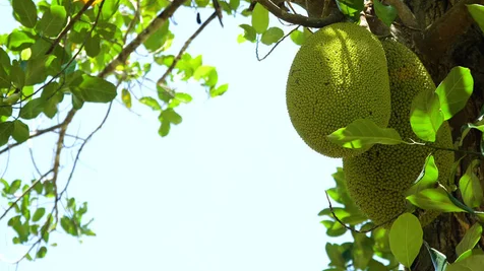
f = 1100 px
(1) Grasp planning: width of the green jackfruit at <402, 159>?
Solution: 0.22 m.
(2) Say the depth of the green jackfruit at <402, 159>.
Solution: 2.19 m.
